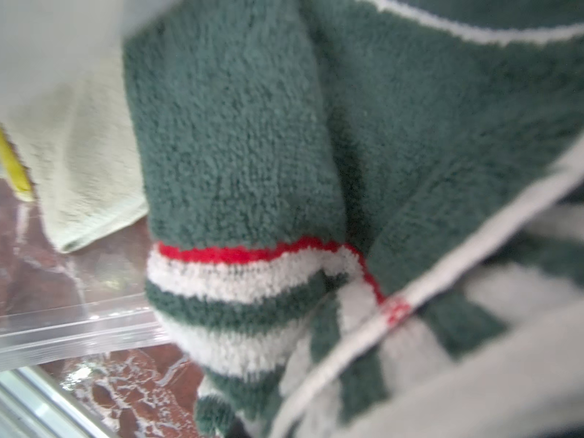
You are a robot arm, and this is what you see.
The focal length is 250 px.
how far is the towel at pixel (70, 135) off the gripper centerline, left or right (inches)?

5.2 in to the left

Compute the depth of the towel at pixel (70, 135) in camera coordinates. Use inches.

5.5 in

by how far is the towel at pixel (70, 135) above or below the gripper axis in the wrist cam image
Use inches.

2.6 in up

